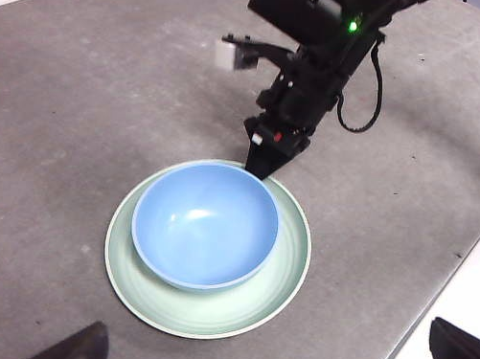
The forward distance from the fingertips along the gripper's pointing direction to the plate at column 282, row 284 is 11 inches.
Relative to the end effector, the plate falls on the right.
To bring the tool in line with the bowl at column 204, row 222, nudge it left.
The distance between the lens and the bowl is 19 inches.
